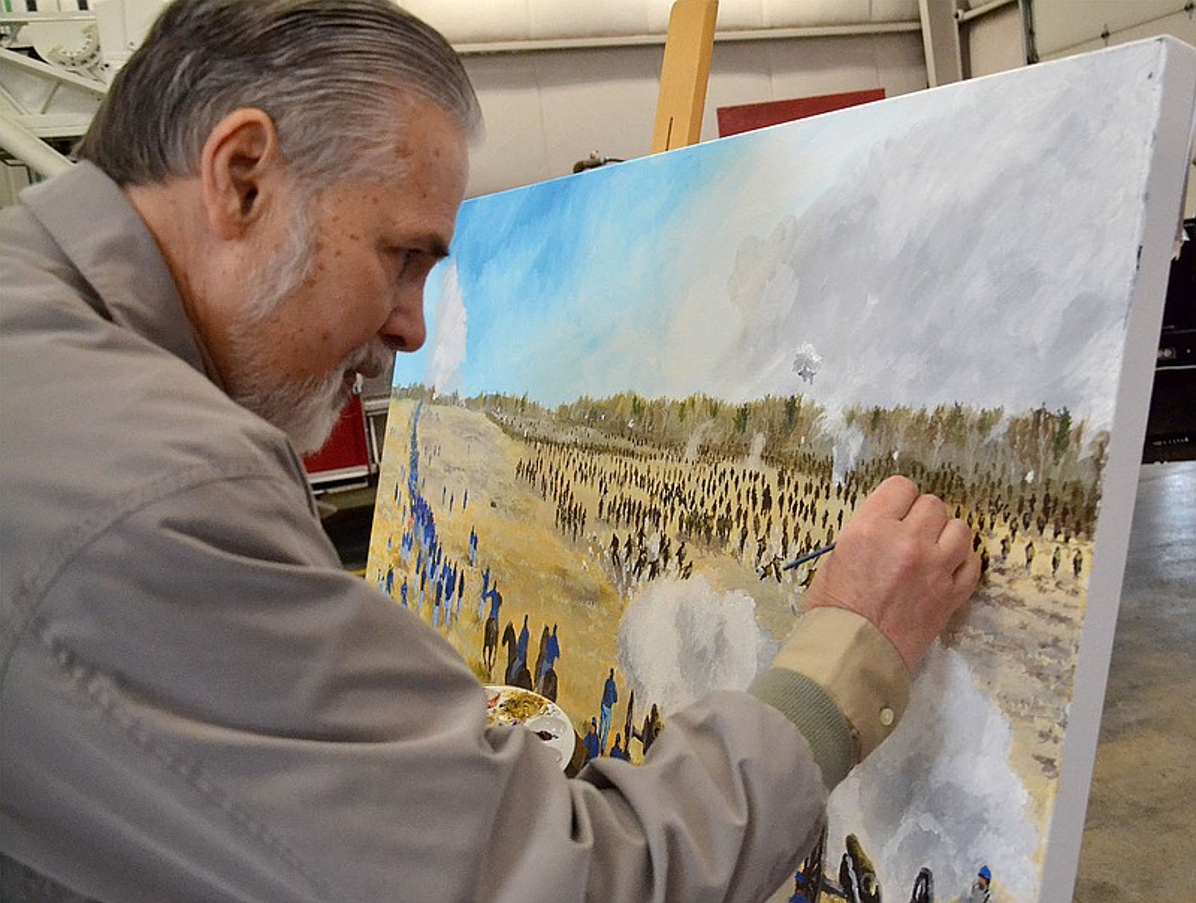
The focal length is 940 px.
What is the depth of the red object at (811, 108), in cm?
179.7
